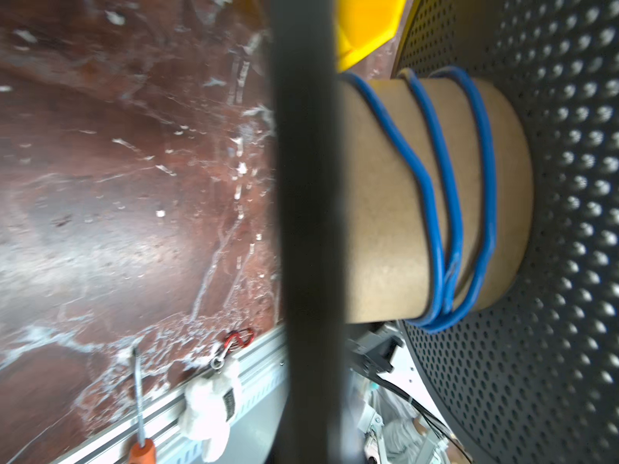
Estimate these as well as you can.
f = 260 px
Operator: Need depth of pixel x=53, y=239 from the camera.
Robot: Approx. 160 mm.
Operator: Need depth of pixel x=90, y=135 from the camera.
Robot: Approx. 158 mm.
Operator: Need depth of pixel x=391, y=33 from the camera.
Robot: Approx. 250 mm.
Operator: Need depth of pixel x=72, y=203 from the camera.
Robot: Approx. 162 mm.
Operator: Need depth of pixel x=66, y=20 from the camera.
Robot: Approx. 136 mm.
Operator: Need depth of pixel x=102, y=21 from the camera.
Robot: Approx. 146 mm.
Operator: Find the distance between pixel x=90, y=135 and pixel x=391, y=33.
Robot: Approx. 262 mm.
Operator: Check whether the distance from the camera to pixel x=153, y=143 exceeds 350 mm. Reply YES or NO.
Robot: NO.
